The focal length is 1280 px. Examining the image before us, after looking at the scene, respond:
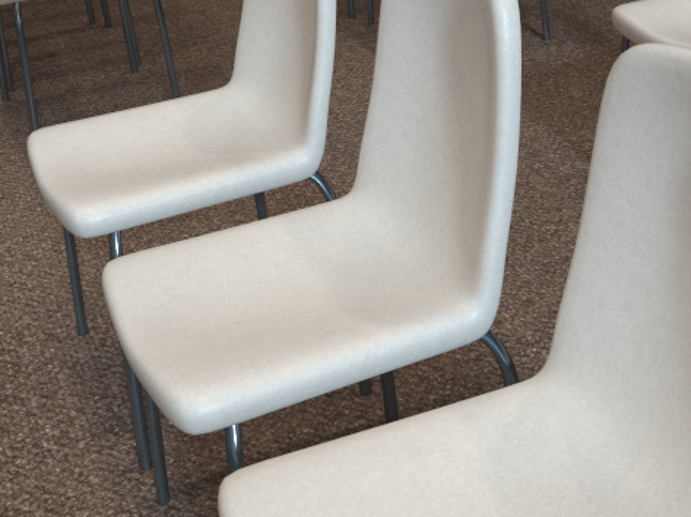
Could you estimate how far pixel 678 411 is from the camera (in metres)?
1.38

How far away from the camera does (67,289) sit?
113 inches

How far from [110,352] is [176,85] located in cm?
126

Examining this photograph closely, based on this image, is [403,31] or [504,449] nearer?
[504,449]

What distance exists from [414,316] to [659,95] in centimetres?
51

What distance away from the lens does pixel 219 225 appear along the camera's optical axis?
3085mm

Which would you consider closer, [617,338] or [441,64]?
[617,338]

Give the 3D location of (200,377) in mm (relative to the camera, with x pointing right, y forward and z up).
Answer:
(-176, 1619, -142)

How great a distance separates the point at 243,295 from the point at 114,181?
0.48 meters

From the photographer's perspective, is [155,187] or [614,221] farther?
[155,187]

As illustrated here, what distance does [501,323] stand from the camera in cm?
257

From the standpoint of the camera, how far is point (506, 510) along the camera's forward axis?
1379 mm

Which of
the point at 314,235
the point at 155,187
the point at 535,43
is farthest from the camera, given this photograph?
the point at 535,43

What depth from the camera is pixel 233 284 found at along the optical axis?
6.11ft

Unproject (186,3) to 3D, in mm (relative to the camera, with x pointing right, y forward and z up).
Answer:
(-609, 4823, 967)

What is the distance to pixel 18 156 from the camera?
3.60 m

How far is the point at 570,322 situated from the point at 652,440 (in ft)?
0.56

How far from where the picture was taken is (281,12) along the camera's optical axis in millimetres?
2397

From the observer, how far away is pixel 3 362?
2.63 m

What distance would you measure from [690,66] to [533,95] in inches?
94.8

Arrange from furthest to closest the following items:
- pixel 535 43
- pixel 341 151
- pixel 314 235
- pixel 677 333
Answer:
pixel 535 43
pixel 341 151
pixel 314 235
pixel 677 333

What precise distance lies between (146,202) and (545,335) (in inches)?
33.4

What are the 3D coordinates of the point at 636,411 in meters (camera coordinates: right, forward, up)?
(0.32, 1.43, -0.16)
